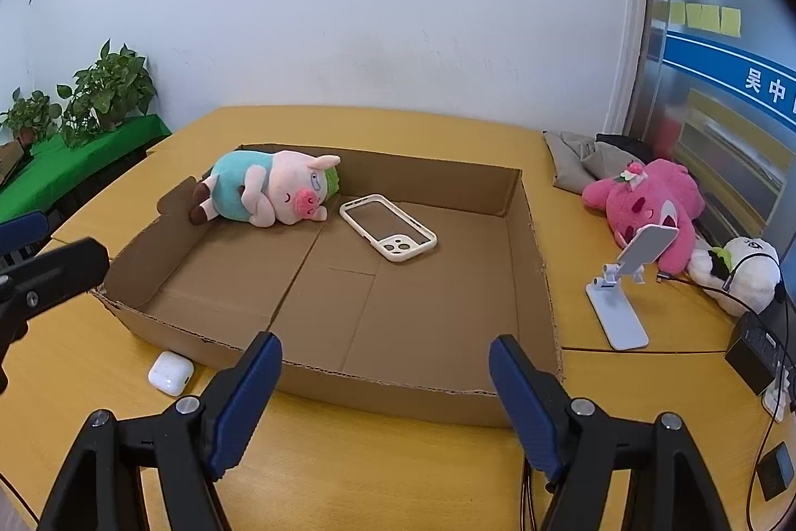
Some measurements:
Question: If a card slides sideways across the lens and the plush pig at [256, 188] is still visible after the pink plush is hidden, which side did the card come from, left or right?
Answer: right

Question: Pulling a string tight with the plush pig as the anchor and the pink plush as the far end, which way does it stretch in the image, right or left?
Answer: right

